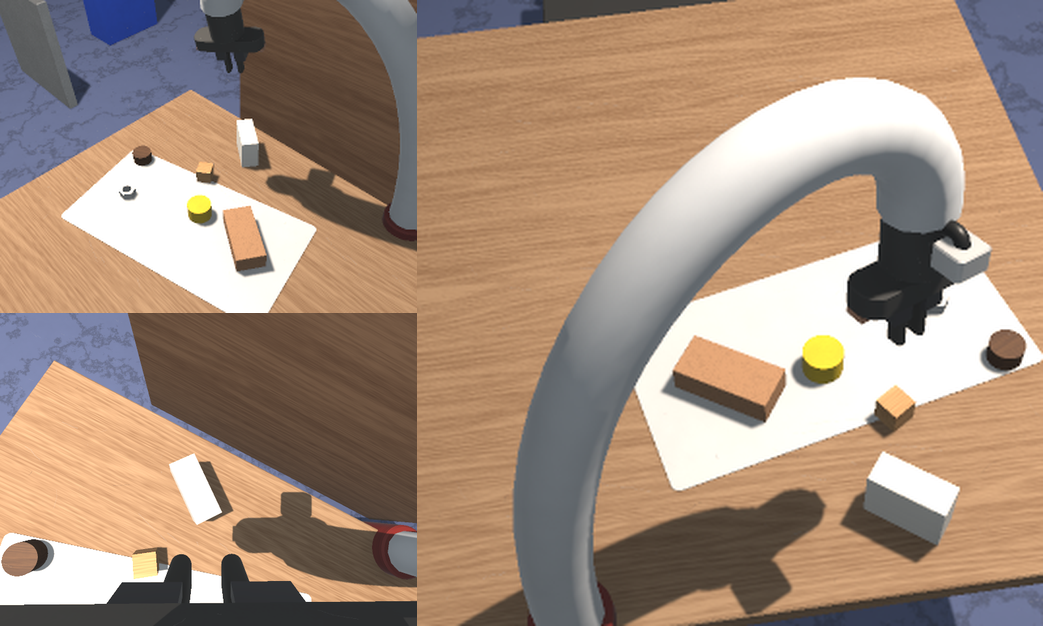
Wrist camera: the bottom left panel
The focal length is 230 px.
I'm the arm. In my wrist camera, how far is the box at column 195, row 489 above or below where I'm pointing (meters)? -> up: 0.02
sideways offset the cylinder vs gripper
Give it in meters. -> left: 0.24
How far is it from the fingertips to the cube at column 145, row 563 (meters)? -> 0.24
which way to nudge the arm for the box at column 195, row 489, left or right -> left
From where this photo was taken, how far away is the cylinder (meters)? -> 0.31
0.4 m forward along the gripper axis — would that still leave it short of the box at column 195, row 489? -> nope
